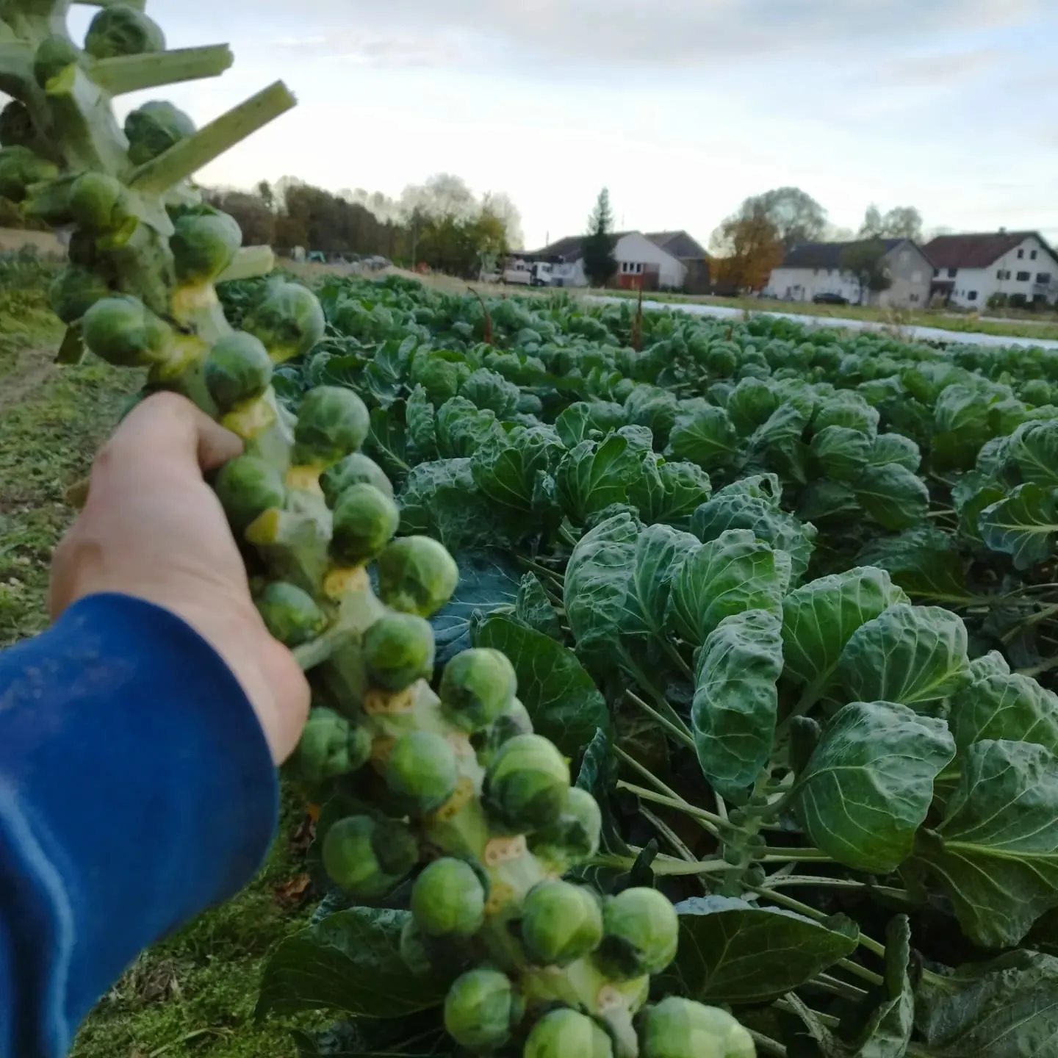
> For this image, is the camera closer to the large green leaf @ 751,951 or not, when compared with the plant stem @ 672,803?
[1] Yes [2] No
1
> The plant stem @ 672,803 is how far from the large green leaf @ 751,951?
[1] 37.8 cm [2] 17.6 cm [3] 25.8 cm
3
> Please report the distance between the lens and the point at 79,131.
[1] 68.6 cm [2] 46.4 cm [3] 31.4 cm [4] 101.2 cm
4
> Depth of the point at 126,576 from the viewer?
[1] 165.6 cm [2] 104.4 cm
2
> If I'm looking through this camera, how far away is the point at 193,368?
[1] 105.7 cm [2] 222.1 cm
1
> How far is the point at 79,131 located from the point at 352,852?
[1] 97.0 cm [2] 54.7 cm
2
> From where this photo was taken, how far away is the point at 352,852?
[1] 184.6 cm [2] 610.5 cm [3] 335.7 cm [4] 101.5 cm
4
